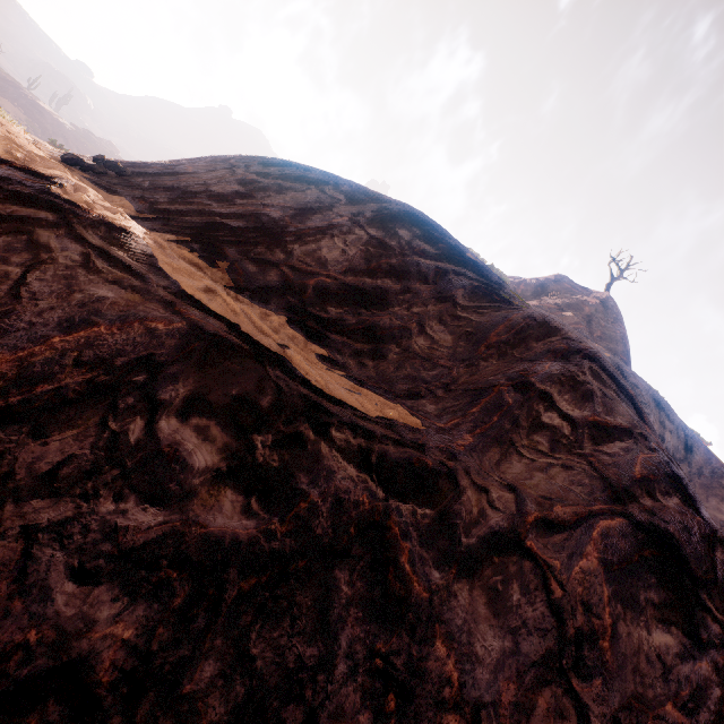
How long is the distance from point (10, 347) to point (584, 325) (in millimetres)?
25659

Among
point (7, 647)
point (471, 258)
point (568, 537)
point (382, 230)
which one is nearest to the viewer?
point (7, 647)

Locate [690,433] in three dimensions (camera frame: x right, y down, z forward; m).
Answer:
(15.36, 3.36, 16.92)

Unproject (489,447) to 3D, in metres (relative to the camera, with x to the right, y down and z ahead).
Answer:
(0.82, 0.55, 2.32)

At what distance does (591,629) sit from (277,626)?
4.23ft

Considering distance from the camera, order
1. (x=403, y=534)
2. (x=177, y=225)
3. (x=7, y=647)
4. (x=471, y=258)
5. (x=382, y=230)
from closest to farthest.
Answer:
(x=7, y=647) < (x=403, y=534) < (x=177, y=225) < (x=382, y=230) < (x=471, y=258)

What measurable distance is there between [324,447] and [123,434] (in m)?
0.76

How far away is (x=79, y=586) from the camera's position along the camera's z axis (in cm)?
111

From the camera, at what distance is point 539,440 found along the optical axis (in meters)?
2.44

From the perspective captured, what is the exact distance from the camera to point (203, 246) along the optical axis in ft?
11.1

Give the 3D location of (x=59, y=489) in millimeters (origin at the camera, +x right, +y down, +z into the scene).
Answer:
(-976, 410, 1167)

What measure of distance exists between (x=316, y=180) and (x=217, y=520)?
5.45 meters

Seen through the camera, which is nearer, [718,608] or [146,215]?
[718,608]

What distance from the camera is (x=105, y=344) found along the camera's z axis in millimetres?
1398

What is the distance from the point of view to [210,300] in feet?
6.34

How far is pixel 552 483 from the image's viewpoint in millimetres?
2020

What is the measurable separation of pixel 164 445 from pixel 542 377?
266cm

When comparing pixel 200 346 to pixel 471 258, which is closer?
pixel 200 346

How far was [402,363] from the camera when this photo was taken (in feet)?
10.6

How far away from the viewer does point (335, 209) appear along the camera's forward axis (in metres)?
4.98

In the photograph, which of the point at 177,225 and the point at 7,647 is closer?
the point at 7,647

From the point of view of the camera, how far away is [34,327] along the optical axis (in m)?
1.33

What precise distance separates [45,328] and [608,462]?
9.67ft
